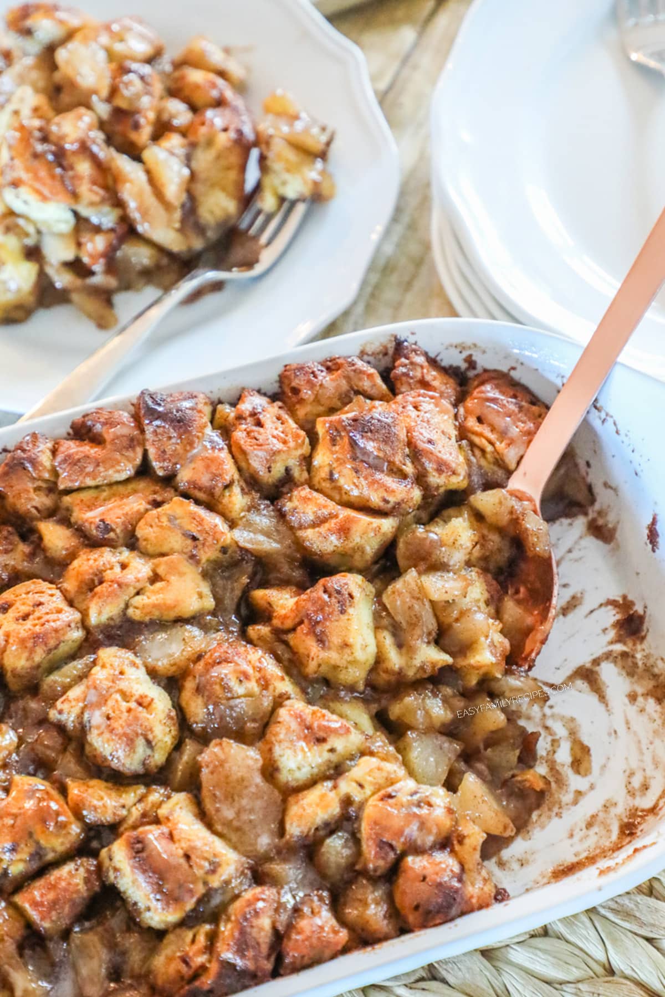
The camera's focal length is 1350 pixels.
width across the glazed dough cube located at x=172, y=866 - 3.4 centimeters.
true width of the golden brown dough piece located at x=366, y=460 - 3.6 centimeters.
